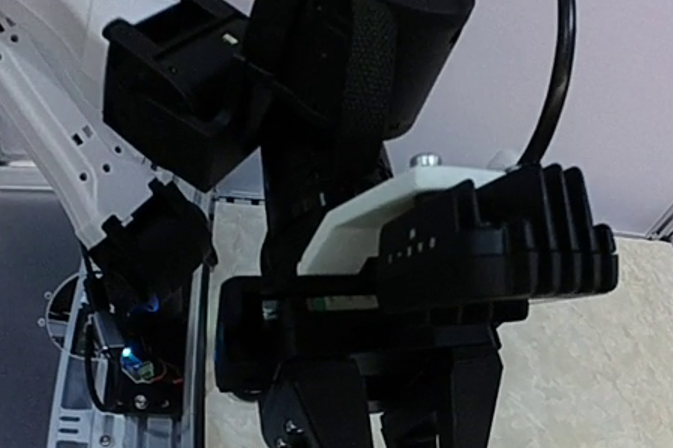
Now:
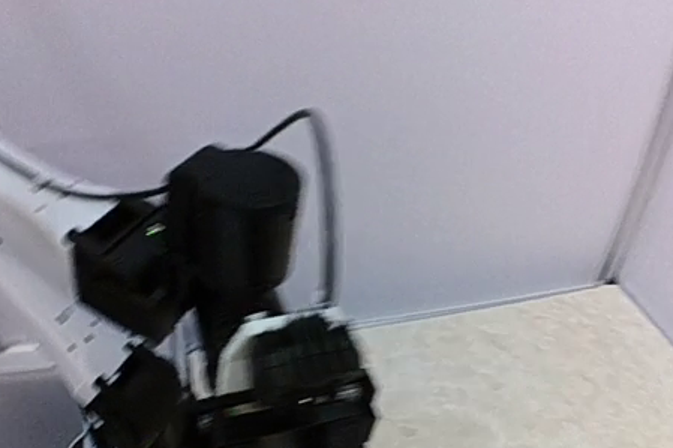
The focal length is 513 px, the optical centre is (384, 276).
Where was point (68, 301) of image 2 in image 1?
[88, 118]
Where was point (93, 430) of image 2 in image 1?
[93, 281]
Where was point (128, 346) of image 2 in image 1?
[153, 184]
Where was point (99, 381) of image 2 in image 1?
[111, 221]
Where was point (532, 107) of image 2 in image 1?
[659, 36]
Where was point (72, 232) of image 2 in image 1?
[117, 24]
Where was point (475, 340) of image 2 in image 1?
hidden
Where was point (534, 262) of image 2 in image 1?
[601, 196]
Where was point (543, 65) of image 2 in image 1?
out of view
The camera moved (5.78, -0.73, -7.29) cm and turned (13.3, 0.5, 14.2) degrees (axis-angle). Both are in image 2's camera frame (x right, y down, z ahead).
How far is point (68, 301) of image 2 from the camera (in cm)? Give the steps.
Same point in image 1: (88, 118)
Lens distortion: too large to triangulate
Depth by eye ≈ 37.5 cm
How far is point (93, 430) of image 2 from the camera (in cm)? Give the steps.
Same point in image 1: (93, 281)
Lens distortion: too large to triangulate
Depth by eye ≈ 39.7 cm
